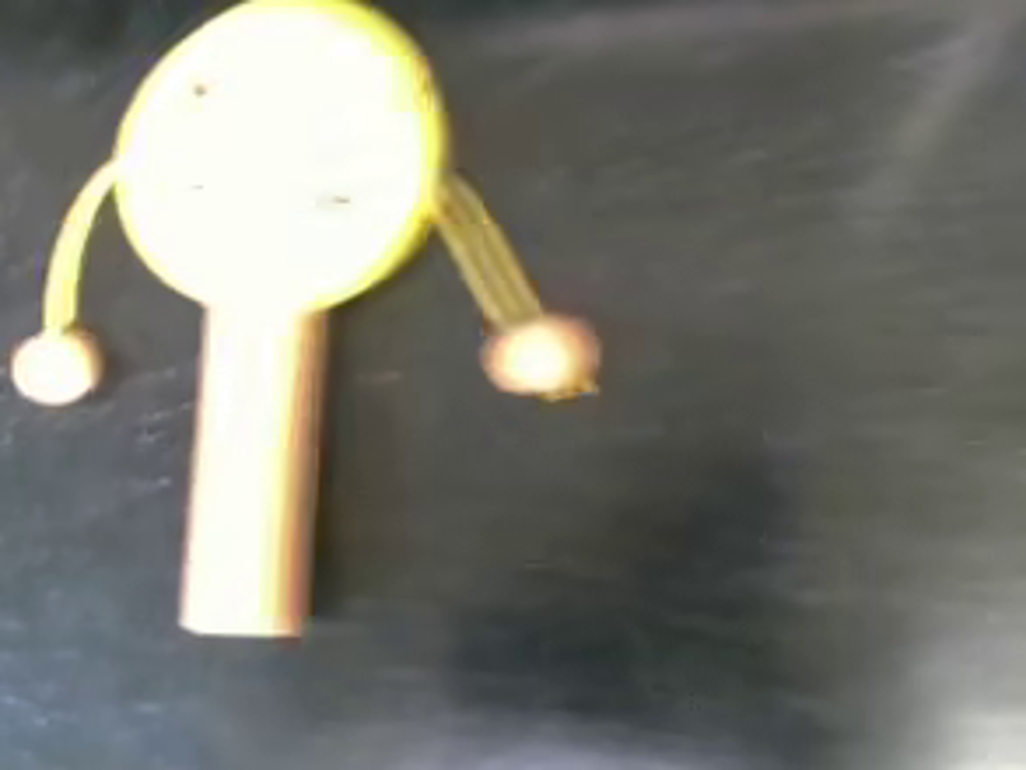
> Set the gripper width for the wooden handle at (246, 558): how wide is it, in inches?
Around 0.8 inches across.
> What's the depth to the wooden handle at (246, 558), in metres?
It's 0.193 metres away.
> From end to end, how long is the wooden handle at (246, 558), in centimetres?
Around 5.5 centimetres, longest side.
